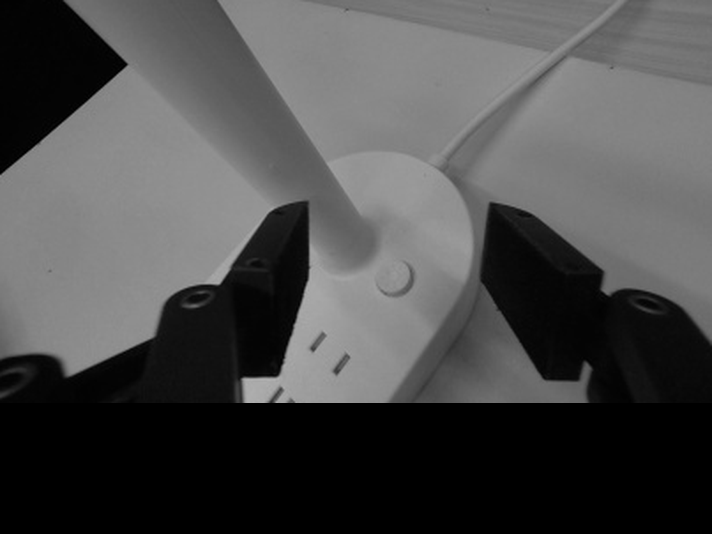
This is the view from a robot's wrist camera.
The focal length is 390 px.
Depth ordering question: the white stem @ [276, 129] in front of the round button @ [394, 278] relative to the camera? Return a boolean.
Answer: true
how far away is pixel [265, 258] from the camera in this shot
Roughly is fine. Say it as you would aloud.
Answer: seven centimetres
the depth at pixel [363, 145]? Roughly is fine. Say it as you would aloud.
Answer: twenty-three centimetres
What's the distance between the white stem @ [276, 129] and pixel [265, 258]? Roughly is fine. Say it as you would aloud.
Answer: four centimetres
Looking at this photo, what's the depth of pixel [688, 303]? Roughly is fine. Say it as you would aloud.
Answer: fourteen centimetres
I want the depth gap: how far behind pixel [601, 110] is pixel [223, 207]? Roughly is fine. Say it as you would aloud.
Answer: six centimetres
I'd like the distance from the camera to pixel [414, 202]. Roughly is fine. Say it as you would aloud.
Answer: sixteen centimetres
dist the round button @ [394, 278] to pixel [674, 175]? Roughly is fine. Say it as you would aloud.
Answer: thirteen centimetres
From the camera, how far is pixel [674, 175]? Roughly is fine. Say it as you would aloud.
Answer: sixteen centimetres
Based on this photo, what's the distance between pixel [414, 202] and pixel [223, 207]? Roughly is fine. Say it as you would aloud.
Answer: thirteen centimetres
